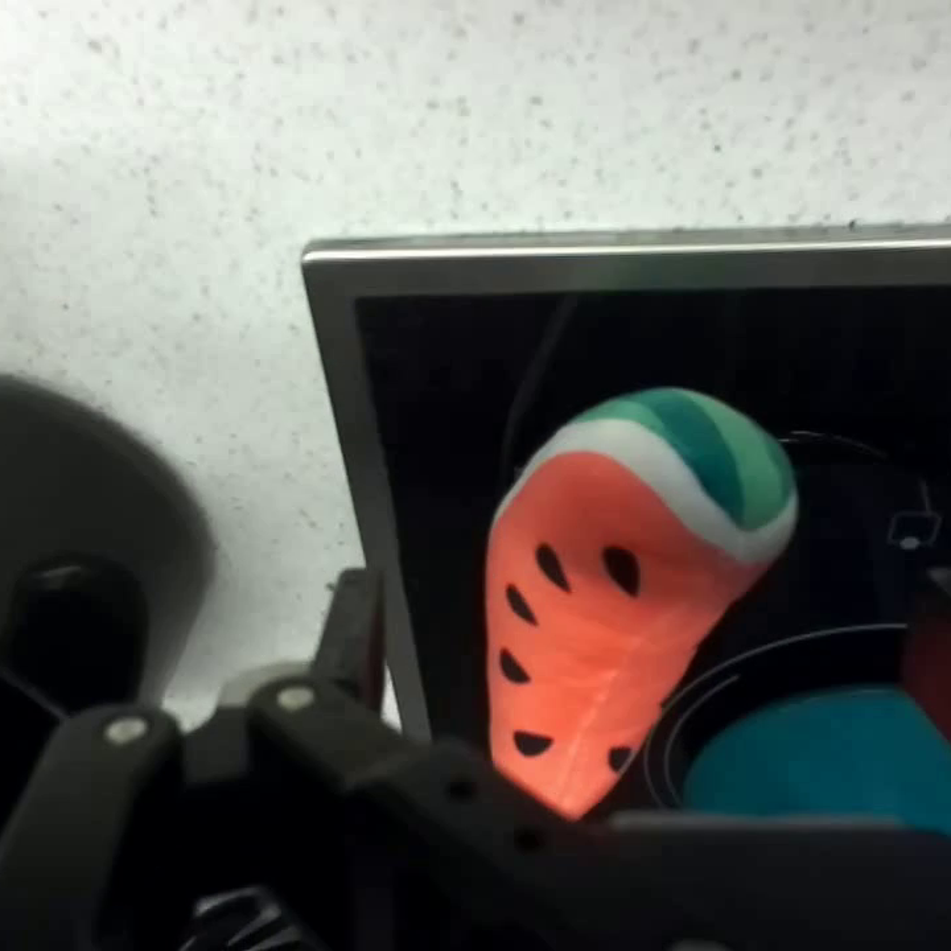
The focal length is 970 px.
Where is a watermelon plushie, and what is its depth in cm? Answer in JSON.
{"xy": [646, 513], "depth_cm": 16.6}
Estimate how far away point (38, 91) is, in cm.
19.8
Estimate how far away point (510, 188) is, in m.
0.197
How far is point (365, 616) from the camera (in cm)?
13.7
